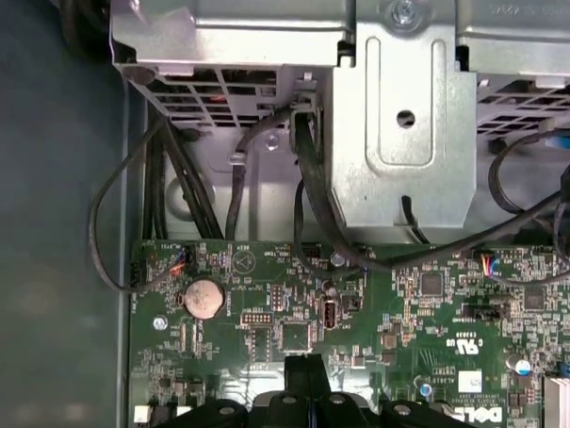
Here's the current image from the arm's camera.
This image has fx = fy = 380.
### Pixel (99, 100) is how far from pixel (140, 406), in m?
They're about 0.146 m apart.

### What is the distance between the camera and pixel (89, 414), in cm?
Approximately 16.2 cm.

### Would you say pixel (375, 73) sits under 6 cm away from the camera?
no

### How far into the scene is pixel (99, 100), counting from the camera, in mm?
Maybe 166 mm.

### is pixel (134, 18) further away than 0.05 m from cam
yes

